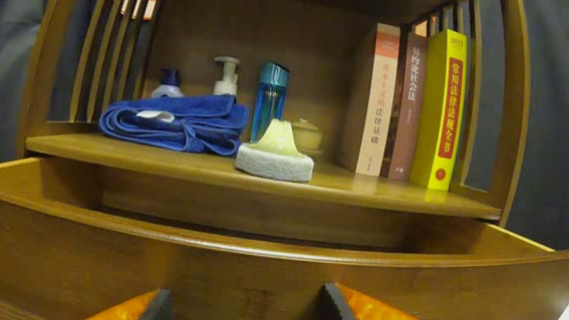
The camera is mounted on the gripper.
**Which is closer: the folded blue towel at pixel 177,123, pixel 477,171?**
the folded blue towel at pixel 177,123

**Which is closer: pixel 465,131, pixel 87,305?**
pixel 87,305

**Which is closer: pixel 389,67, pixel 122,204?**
pixel 122,204

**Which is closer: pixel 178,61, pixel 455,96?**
pixel 455,96

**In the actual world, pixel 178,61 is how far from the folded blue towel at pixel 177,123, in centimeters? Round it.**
Roughly 31 centimetres.

